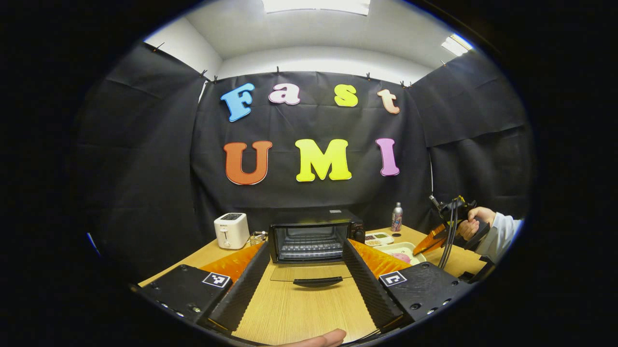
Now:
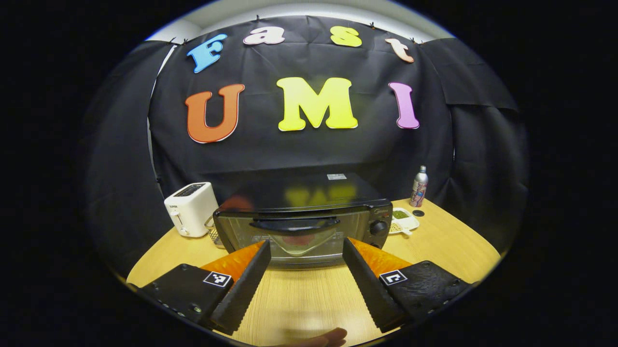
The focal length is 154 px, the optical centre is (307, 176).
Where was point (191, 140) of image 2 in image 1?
[229, 181]
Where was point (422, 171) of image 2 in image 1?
[397, 206]
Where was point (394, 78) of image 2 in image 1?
[381, 133]
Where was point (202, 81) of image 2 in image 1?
[236, 131]
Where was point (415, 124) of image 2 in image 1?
[396, 171]
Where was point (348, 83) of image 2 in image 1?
[346, 143]
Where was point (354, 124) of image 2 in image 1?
[349, 176]
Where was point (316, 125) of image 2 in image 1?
[322, 178]
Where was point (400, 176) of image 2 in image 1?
[384, 211]
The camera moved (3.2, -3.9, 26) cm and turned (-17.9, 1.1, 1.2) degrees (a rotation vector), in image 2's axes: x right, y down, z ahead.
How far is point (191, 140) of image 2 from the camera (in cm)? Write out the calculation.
Same point in image 1: (229, 181)
Lens distortion: too large to triangulate
Depth by eye ≈ 52.0 cm
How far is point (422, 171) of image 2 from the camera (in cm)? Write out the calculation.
Same point in image 1: (397, 206)
Lens distortion: too large to triangulate
Depth by eye ≈ 44.3 cm
